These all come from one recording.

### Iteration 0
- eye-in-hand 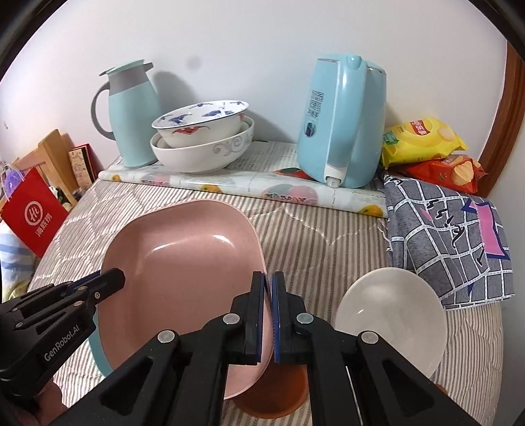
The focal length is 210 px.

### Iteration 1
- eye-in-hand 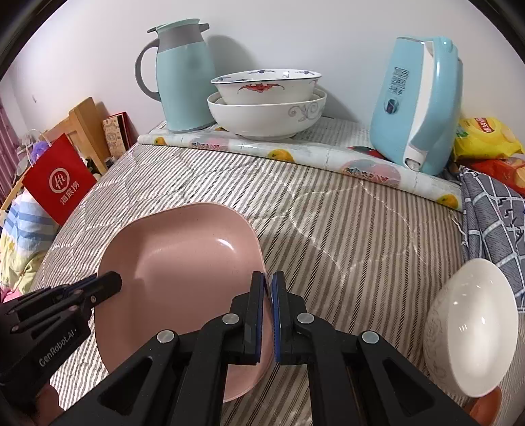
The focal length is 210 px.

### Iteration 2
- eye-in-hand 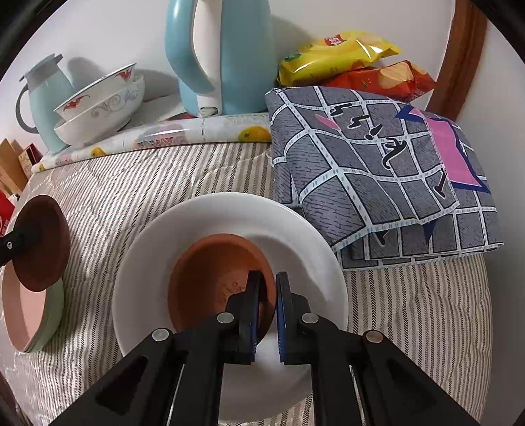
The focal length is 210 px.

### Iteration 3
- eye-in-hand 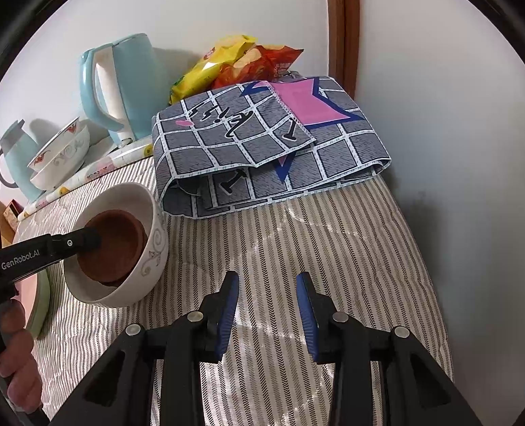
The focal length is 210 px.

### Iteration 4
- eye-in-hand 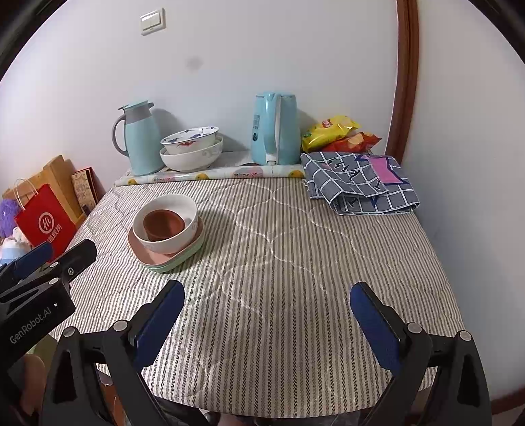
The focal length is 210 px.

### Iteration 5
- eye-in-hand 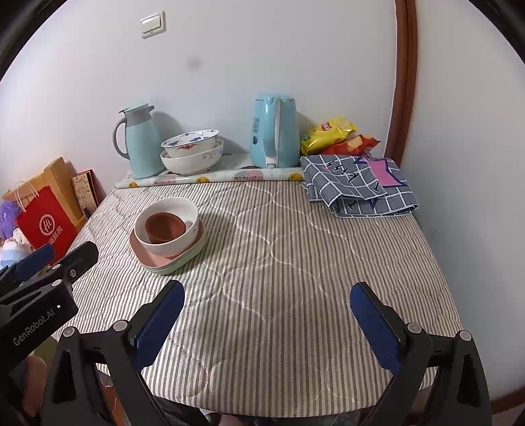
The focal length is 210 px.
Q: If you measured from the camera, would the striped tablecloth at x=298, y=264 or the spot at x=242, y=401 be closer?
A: spot at x=242, y=401
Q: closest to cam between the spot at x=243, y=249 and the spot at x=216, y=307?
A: spot at x=216, y=307
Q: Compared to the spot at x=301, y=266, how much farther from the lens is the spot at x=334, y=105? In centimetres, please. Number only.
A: 25
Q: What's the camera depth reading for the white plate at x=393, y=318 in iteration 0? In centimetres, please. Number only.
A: 17
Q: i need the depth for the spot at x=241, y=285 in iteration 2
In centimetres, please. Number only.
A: 12
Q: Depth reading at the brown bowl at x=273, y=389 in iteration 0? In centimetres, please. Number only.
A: 14
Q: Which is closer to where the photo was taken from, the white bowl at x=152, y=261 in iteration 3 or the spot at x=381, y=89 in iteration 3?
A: white bowl at x=152, y=261 in iteration 3
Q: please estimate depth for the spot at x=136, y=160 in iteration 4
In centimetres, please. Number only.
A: 57
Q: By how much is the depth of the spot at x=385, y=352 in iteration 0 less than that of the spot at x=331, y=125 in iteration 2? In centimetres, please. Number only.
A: 12
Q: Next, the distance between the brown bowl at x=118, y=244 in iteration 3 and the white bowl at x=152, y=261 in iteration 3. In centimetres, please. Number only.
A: 6
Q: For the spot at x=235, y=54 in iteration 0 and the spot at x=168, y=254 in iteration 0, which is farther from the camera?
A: spot at x=235, y=54 in iteration 0
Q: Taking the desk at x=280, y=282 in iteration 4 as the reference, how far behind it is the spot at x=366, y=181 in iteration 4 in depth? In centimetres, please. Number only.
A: 14
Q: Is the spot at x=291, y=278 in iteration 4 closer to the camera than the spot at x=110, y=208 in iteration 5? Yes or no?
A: yes
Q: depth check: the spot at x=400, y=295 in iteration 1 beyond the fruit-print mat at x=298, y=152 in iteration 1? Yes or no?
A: no
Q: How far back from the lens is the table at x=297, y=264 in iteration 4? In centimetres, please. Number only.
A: 33
